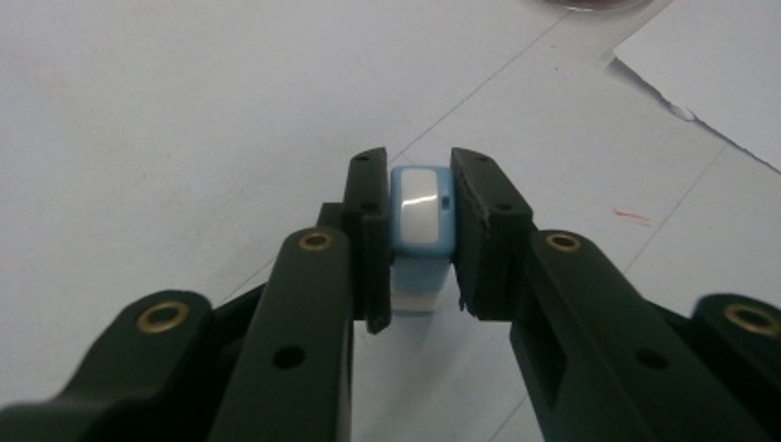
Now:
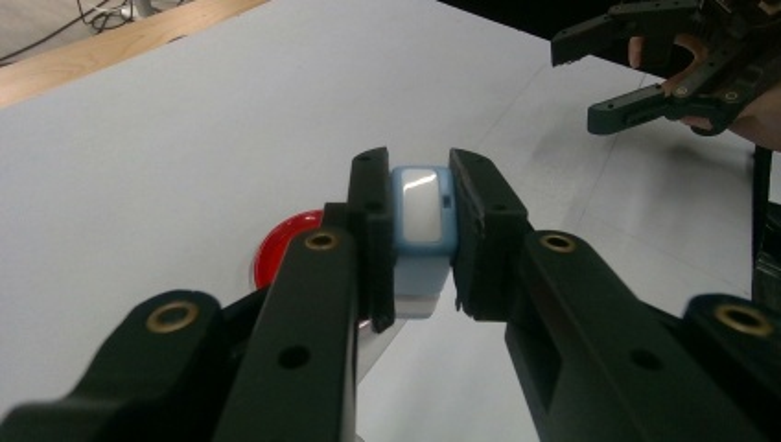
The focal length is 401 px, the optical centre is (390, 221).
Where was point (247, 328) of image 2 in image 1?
on the gripper
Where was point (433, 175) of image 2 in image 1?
moved
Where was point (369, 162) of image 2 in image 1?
on the gripper
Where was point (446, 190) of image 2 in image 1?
moved
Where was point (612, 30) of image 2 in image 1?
out of view
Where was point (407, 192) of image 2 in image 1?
moved
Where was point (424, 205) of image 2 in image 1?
moved
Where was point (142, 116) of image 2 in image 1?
out of view
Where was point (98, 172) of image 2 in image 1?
out of view
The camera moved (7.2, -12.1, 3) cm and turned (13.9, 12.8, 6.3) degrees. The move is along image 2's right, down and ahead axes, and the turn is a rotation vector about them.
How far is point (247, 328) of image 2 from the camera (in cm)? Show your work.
Same point in image 1: it moves with the camera, so can't triangulate
Depth by eye ≈ 7.5 cm
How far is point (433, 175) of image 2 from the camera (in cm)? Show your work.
Same point in image 1: it moved, so can't triangulate
Depth by eye ≈ 10.7 cm
